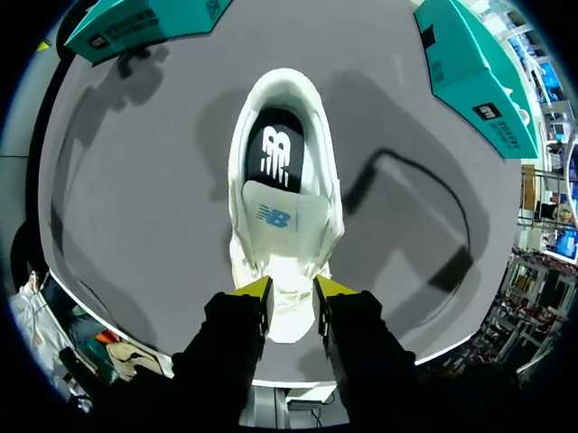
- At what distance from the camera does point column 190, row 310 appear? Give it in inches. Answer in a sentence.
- The camera sees point column 190, row 310 at a depth of 9.4 in.
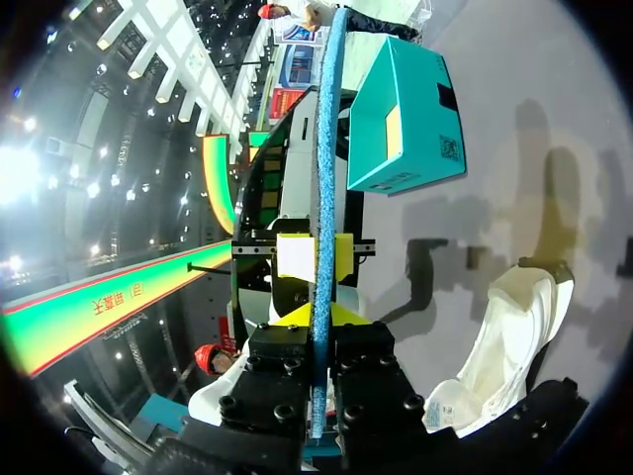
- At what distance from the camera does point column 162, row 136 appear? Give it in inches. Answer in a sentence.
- The camera sees point column 162, row 136 at a depth of 169.8 in.
